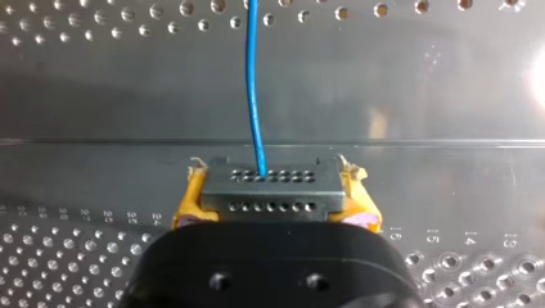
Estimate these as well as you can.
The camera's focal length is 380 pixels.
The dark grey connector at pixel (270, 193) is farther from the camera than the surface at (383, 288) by 43 mm.
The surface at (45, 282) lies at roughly 316 mm from the camera.
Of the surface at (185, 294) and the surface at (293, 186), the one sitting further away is the surface at (293, 186).
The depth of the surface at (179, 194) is 262 mm.
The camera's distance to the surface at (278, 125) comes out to 231 mm.
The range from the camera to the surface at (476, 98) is 200 mm.
